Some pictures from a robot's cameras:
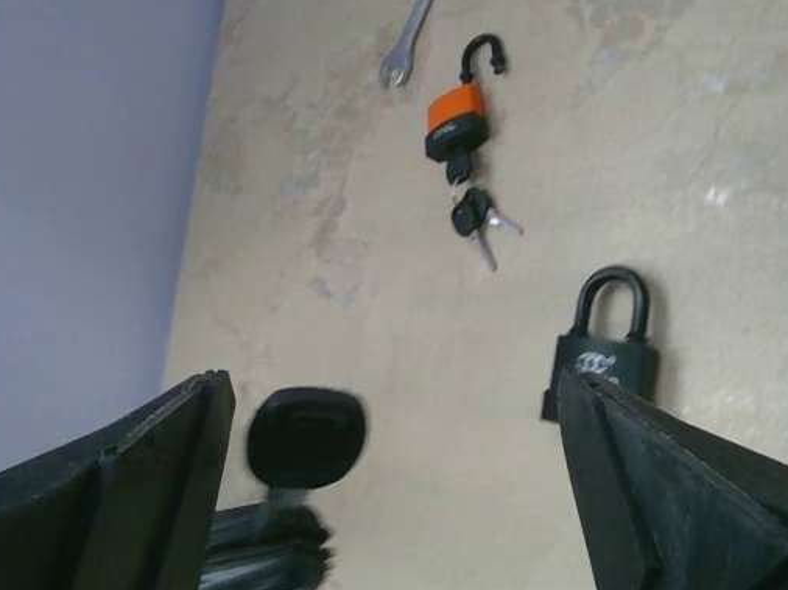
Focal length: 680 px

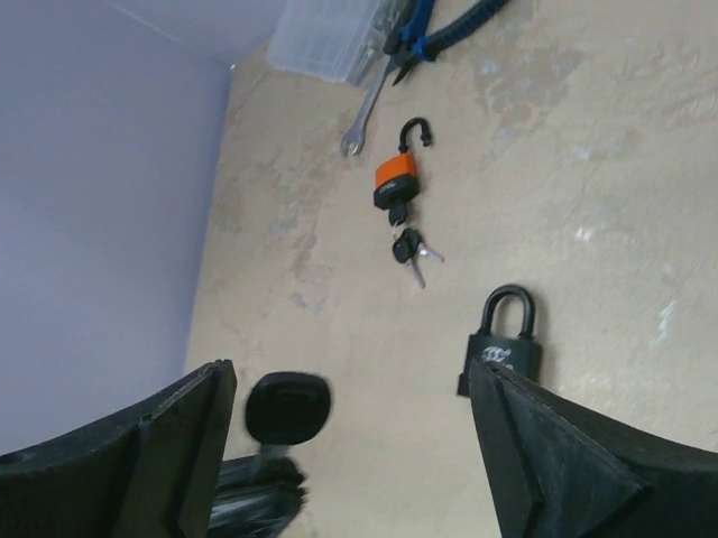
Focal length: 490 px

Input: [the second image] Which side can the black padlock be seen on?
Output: Right.
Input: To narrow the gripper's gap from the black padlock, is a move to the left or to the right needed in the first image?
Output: Right.
